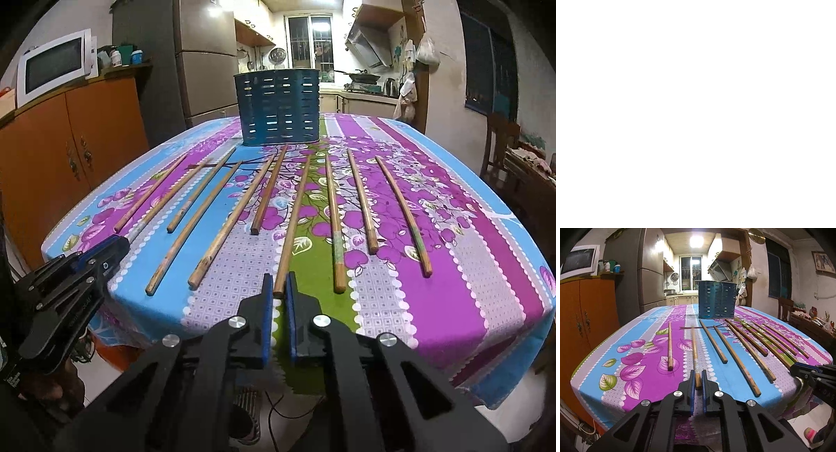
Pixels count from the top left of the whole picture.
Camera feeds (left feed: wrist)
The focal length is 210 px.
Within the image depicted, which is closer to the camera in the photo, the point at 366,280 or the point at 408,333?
the point at 408,333

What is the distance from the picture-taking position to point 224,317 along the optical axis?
4.56 inches

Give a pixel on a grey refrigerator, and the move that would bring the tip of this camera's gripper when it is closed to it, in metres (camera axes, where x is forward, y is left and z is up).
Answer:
(205, 62), offset (0.676, 0.387, 0.905)

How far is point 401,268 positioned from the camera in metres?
0.134

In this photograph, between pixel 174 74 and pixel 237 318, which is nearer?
pixel 237 318

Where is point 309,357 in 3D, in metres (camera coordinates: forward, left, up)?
(0.065, -0.011, -0.045)

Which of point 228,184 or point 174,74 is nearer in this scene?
point 228,184

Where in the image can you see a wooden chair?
(500,146)

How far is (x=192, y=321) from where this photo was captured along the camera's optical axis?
0.114 meters

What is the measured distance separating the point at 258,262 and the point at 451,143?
1814mm

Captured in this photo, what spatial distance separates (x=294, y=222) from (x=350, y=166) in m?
0.148

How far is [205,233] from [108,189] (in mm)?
315

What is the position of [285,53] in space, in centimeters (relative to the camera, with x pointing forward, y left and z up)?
(261.5, -10.7, 288.0)

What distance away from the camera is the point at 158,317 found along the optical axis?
11.8cm

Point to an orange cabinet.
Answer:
(70,146)

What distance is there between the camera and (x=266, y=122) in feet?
1.137

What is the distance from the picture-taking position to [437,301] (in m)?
0.106

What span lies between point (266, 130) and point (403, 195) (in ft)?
0.851

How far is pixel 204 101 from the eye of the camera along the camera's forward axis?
908 mm

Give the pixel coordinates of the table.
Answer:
(503,347)

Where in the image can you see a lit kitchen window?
(309, 37)

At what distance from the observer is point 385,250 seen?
0.489 feet
